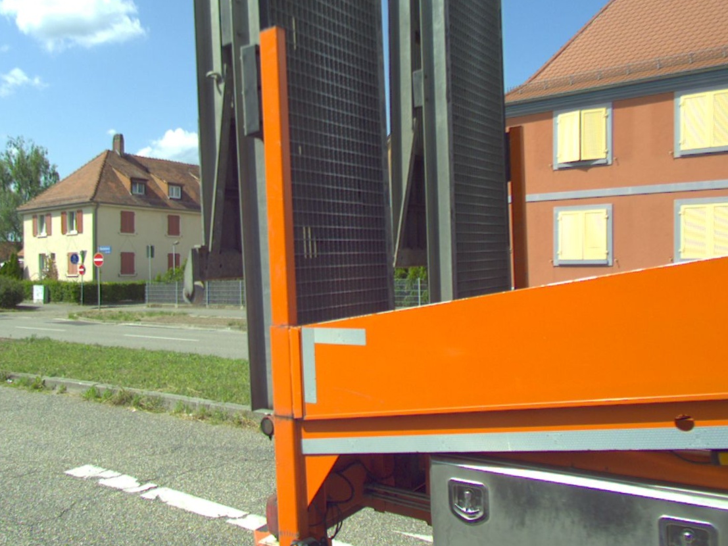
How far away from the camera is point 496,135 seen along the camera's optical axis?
4.11 metres

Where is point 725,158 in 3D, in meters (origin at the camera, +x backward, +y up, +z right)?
(-18.11, 2.76, 8.82)

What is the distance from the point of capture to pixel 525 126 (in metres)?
4.29

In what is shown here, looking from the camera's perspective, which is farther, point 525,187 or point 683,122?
point 683,122

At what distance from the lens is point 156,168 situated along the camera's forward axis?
48.6 m

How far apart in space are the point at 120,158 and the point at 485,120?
4635 centimetres

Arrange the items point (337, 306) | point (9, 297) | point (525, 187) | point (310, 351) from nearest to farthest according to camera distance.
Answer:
point (525, 187) < point (310, 351) < point (337, 306) < point (9, 297)

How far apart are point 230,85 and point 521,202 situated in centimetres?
245

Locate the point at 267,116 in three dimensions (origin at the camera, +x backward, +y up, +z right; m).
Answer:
(-2.28, 0.54, -0.34)

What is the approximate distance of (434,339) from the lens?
1668 centimetres

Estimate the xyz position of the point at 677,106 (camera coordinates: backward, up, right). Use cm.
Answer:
(-1857, 417, 794)

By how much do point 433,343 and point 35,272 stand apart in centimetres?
3628

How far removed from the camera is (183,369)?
869 cm

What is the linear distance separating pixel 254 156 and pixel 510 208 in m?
2.28

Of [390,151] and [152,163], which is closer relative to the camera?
[390,151]

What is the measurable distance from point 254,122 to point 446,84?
64.7 inches

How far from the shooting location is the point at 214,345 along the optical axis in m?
15.4

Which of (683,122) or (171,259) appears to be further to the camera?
(171,259)

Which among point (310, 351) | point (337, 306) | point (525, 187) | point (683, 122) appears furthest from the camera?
point (337, 306)

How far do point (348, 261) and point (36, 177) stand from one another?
132ft

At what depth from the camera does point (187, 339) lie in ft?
57.0

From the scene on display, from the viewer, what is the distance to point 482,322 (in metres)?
3.84

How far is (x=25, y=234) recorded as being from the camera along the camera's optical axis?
4376 cm
